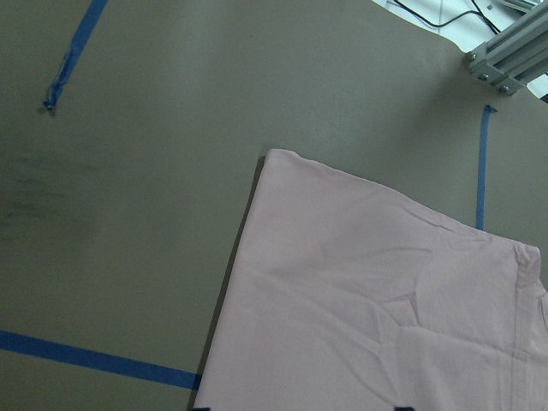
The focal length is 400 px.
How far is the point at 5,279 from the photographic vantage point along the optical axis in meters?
0.243

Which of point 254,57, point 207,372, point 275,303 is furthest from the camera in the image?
point 254,57

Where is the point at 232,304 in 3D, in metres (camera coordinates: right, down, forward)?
(-0.031, 0.070, 0.290)

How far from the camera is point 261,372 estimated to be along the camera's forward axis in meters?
0.284

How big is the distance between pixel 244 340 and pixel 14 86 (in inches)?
9.42

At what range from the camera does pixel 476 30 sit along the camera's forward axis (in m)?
0.670

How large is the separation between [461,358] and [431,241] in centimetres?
10.7

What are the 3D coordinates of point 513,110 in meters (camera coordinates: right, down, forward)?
(0.286, -0.116, 0.476)

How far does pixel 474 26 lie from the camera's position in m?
0.670

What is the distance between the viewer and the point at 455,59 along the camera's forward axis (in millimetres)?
459

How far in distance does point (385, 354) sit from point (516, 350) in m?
0.153

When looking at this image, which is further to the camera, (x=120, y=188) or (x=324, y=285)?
(x=324, y=285)

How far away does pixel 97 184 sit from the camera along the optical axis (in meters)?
0.278

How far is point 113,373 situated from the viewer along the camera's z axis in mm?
252

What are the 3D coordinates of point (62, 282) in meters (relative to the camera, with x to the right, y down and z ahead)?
(-0.136, 0.048, 0.254)

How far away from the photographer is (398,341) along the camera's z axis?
0.335m

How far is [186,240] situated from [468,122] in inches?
13.33

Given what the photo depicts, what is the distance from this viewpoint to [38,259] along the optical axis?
25.2 centimetres

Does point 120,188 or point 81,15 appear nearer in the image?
point 120,188

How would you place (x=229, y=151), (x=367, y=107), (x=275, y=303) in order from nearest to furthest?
(x=275, y=303), (x=229, y=151), (x=367, y=107)

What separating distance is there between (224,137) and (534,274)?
13.86 inches

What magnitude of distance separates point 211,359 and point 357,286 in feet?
0.436

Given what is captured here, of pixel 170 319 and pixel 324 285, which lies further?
pixel 324 285
